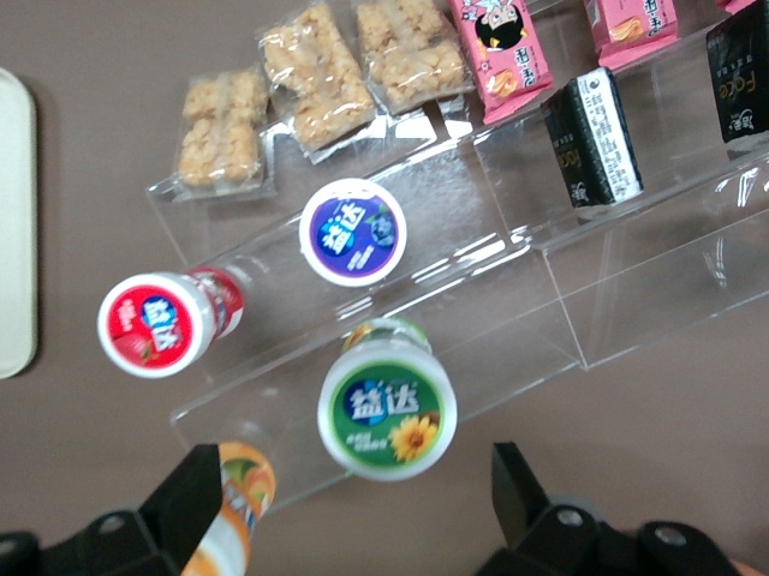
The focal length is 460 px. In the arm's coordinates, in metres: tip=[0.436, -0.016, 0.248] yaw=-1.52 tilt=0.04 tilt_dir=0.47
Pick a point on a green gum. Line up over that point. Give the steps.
Green gum: pixel (387, 411)
Going straight down, the gripper lands at: (366, 418)
Error right in the picture ≈ 0.008 m
Error up in the picture ≈ 0.003 m
Picture right, in the arm's axes = (cos(yaw), sin(yaw)) = (cos(-1.52), sin(-1.52)) = (0.051, -0.999)
Picture up, in the arm's axes = (-sin(yaw), cos(yaw)) = (0.999, 0.051)
Move = error right × picture right + error up × picture up = 0.008 × (0.051, -0.999) + 0.003 × (0.999, 0.051) = (0.003, -0.008) m
New position = tip + move = (0.436, -0.016) + (0.003, -0.008) = (0.439, -0.024) m
Distance to move = √(0.003² + (-0.008)²) = 0.009 m
Lined up to begin with (within 0.02 m)? 0.009 < 0.02, so yes
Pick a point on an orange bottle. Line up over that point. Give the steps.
Orange bottle: pixel (231, 510)
Going straight down, the gripper lands at: (366, 418)
Error right in the picture ≈ -0.066 m
Error up in the picture ≈ -0.054 m
Picture right, in the arm's axes = (cos(yaw), sin(yaw)) = (cos(-1.52), sin(-1.52)) = (0.051, -0.999)
Picture up, in the arm's axes = (-sin(yaw), cos(yaw)) = (0.999, 0.051)
Move = error right × picture right + error up × picture up = -0.066 × (0.051, -0.999) + (-0.054) × (0.999, 0.051) = (-0.057, 0.063) m
New position = tip + move = (0.436, -0.016) + (-0.057, 0.063) = (0.379, 0.047) m
Distance to move = √((-0.057)² + 0.063²) = 0.085 m
Lined up to begin with (within 0.02 m)? 0.085 ≥ 0.02, so no
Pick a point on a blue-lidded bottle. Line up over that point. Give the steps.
Blue-lidded bottle: pixel (352, 233)
Going straight down, the gripper lands at: (366, 418)
Error right in the picture ≈ -0.010 m
Error up in the picture ≈ 0.074 m
Picture right, in the arm's axes = (cos(yaw), sin(yaw)) = (cos(-1.52), sin(-1.52)) = (0.051, -0.999)
Picture up, in the arm's axes = (-sin(yaw), cos(yaw)) = (0.999, 0.051)
Move = error right × picture right + error up × picture up = -0.010 × (0.051, -0.999) + 0.074 × (0.999, 0.051) = (0.073, 0.014) m
New position = tip + move = (0.436, -0.016) + (0.073, 0.014) = (0.509, -0.002) m
Distance to move = √(0.073² + 0.014²) = 0.074 m
Lined up to begin with (within 0.02 m)? 0.074 ≥ 0.02, so no
